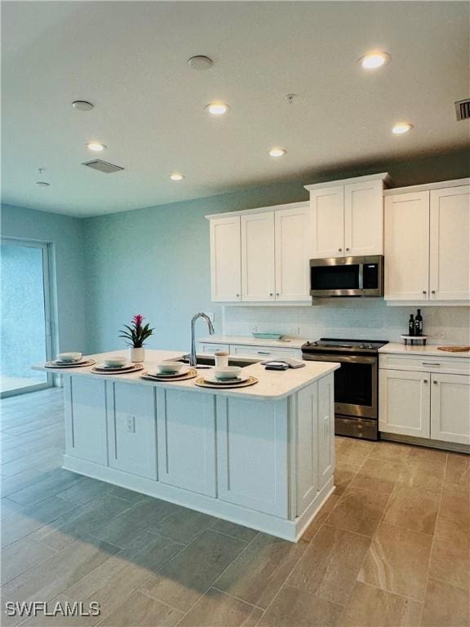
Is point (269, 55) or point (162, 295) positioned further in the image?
point (162, 295)

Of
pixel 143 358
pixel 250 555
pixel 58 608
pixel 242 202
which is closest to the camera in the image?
pixel 58 608

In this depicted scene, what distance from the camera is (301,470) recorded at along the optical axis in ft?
7.73

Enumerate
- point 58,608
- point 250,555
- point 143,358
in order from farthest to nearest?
1. point 143,358
2. point 250,555
3. point 58,608

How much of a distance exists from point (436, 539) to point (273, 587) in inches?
41.0

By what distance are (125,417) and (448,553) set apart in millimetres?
2153

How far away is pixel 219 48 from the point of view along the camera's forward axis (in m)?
2.13

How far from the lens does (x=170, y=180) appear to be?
4.59m

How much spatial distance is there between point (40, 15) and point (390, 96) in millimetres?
2107

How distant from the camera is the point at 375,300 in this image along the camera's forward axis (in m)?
4.27

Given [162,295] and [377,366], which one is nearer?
[377,366]

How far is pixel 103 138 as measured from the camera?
3.35m

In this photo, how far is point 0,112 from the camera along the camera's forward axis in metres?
2.85

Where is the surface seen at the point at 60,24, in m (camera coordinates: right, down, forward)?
(-0.85, -1.40, 1.94)

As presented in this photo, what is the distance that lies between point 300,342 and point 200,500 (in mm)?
2250

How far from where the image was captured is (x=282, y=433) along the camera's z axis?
7.37 ft

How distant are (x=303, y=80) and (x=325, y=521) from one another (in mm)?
2726

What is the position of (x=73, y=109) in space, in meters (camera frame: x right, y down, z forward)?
(-1.14, -1.44, 2.83)

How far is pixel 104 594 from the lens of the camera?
6.17 ft

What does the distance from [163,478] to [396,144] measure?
337 cm

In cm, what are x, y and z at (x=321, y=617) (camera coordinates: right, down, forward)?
(38, 132, 173)

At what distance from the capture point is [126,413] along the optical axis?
288cm

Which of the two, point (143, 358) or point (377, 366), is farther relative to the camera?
point (377, 366)
